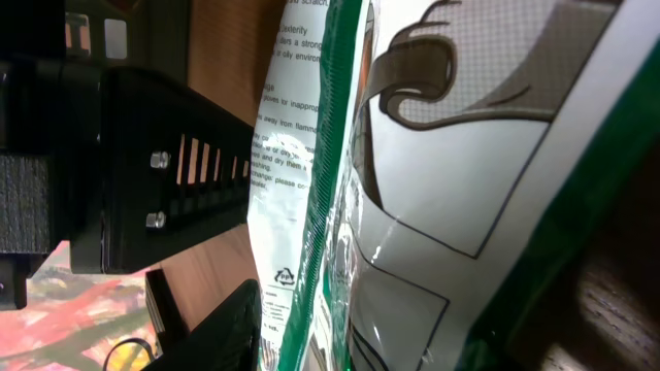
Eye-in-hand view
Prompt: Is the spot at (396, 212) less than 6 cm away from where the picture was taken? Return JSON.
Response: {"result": false}

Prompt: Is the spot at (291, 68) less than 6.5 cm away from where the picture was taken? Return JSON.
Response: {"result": false}

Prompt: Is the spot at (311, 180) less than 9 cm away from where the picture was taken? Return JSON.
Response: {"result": false}

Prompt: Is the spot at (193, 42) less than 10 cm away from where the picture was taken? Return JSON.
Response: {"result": false}

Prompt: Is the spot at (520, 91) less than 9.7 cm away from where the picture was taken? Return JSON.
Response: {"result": true}

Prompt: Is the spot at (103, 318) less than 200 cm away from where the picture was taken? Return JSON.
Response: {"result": true}

